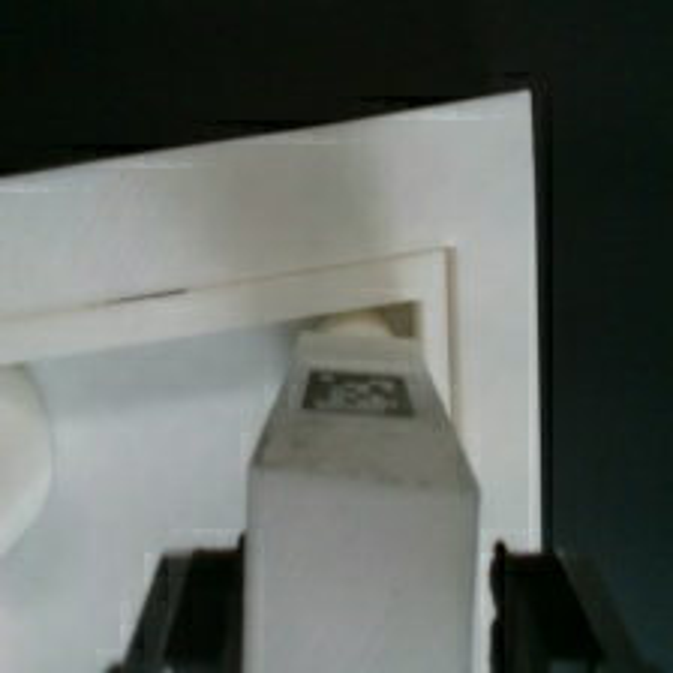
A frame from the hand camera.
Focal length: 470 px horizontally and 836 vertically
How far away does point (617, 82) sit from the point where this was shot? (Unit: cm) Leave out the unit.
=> 15
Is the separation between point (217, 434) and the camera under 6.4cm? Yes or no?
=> No.
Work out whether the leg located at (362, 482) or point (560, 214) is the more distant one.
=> point (560, 214)
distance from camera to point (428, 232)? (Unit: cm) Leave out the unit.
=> 12
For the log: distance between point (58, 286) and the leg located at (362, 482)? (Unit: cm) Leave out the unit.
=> 10
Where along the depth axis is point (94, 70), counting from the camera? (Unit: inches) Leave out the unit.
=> 6
